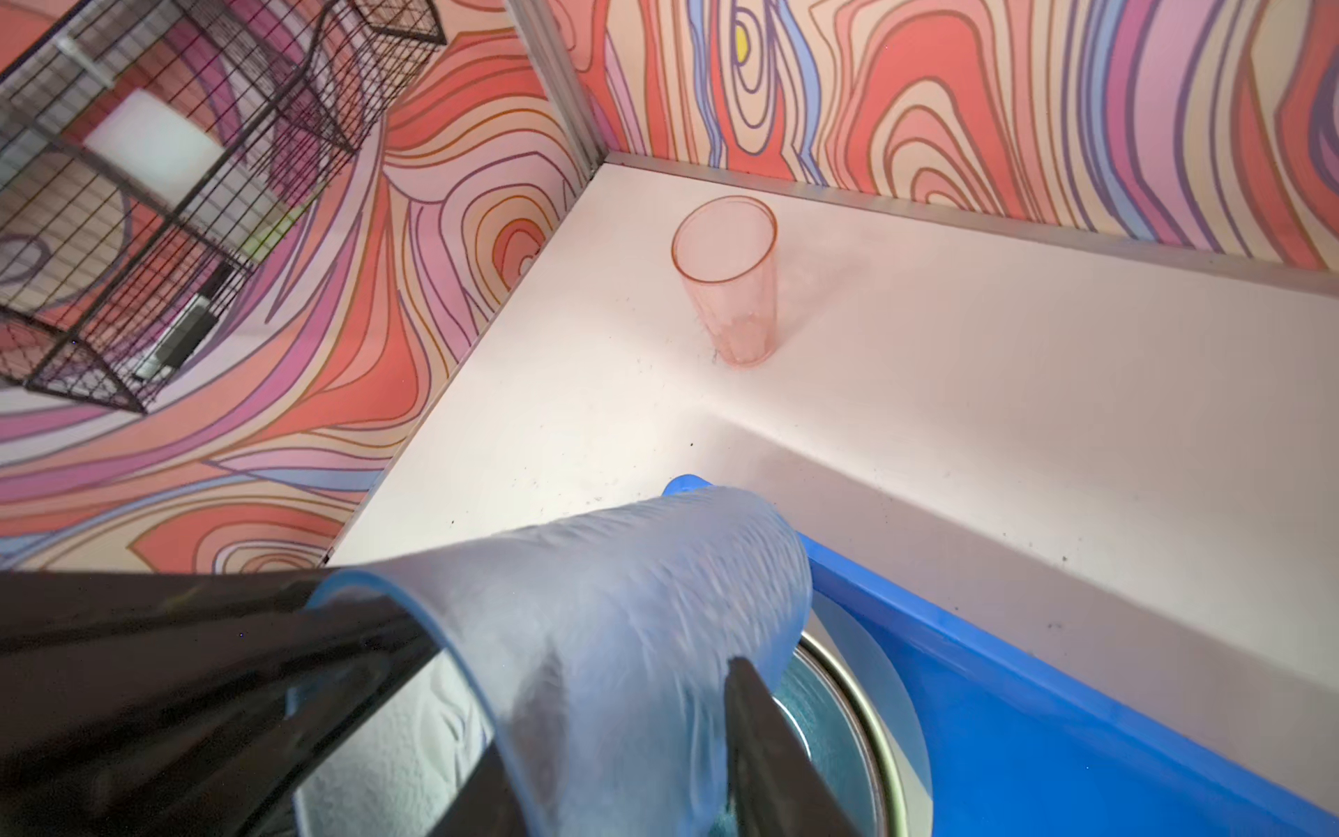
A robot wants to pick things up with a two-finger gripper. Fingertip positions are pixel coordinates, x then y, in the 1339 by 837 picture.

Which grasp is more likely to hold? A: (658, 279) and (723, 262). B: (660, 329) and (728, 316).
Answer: A

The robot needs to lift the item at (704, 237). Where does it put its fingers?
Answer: [[679, 298], [788, 266]]

